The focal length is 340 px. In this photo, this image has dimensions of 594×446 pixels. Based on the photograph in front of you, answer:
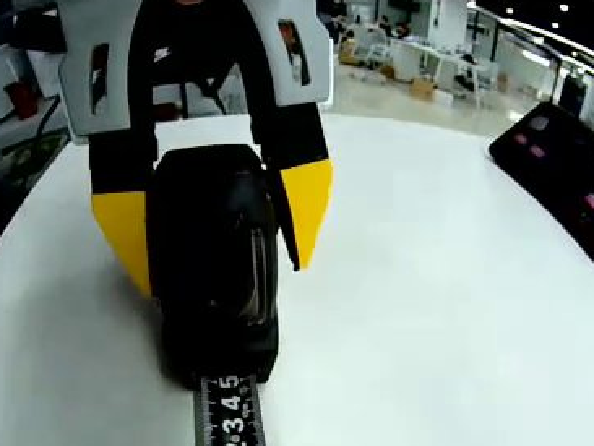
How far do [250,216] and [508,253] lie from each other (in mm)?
234

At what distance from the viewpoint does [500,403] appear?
14.1 cm

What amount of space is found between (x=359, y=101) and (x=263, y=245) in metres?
3.07

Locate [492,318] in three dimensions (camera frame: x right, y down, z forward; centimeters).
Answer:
(12.7, 5.2, 18.9)

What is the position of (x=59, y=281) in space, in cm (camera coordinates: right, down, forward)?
(-15.6, 3.2, 18.6)

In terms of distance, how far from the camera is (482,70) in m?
3.85

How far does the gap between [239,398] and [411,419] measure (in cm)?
8.0

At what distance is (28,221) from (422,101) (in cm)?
375.1

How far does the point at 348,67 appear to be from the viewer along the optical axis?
12.711 feet

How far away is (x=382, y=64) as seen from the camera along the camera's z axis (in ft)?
12.42

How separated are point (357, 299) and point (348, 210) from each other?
88 millimetres

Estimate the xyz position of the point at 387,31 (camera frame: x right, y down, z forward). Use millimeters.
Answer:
(1270, -2601, 3996)

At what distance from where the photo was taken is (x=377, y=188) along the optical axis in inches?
11.45

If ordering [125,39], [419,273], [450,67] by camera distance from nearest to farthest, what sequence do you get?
[125,39]
[419,273]
[450,67]

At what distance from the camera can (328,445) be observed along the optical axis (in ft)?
0.39

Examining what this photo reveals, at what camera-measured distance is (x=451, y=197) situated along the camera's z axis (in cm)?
30.4

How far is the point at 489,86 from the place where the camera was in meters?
3.99

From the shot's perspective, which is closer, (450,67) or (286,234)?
(286,234)

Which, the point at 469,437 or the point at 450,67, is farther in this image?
the point at 450,67

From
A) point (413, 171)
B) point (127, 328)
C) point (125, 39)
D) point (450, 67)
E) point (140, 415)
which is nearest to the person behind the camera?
point (125, 39)

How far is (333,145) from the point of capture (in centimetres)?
36.0

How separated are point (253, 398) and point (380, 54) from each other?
14.284 feet

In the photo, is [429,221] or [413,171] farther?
[413,171]
